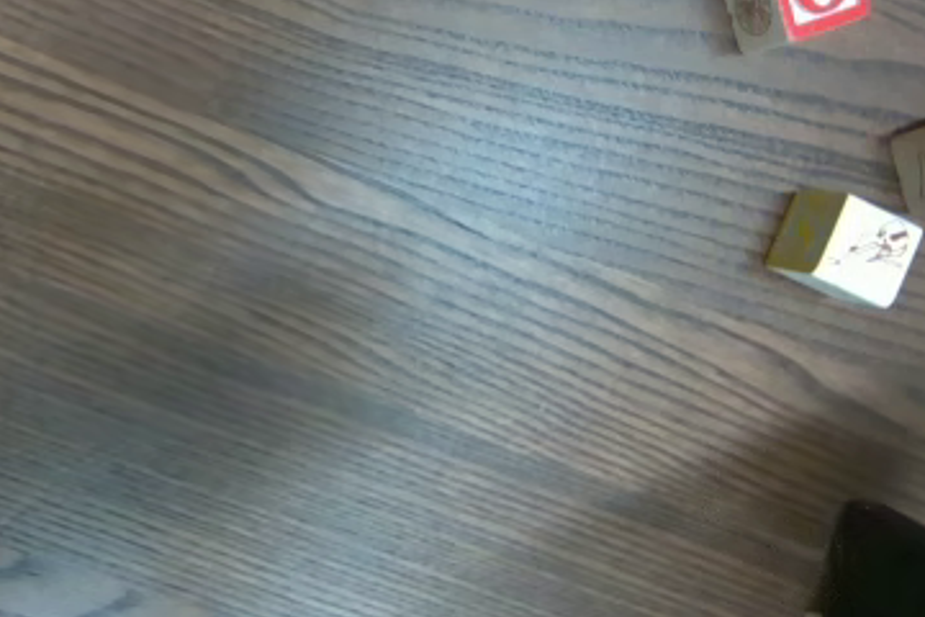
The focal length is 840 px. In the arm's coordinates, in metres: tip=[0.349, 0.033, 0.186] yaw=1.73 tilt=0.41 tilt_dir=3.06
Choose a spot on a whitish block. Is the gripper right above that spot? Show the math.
Whitish block: at (844, 248)
Going straight down, the gripper lands at: (311, 316)
Error right in the image ≈ 0.173 m
Error up in the image ≈ 0.026 m
Image right, in the arm's axes = (cos(yaw), sin(yaw)) = (cos(1.73), sin(1.73)) = (-0.159, 0.987)
Image up, in the arm's axes = (-sin(yaw), cos(yaw)) = (-0.987, -0.159)
Move = error right * image right + error up * image up = 0.173 * (-0.159, 0.987) + 0.026 * (-0.987, -0.159) = (-0.053, 0.167) m
Target = tip + move = (0.349, 0.033) + (-0.053, 0.167) = (0.296, 0.200) m
Distance to move = sqrt((-0.053)^2 + 0.167^2) = 0.175 m
Lined up (within 0.02 m)? 0.175 >= 0.02, so no
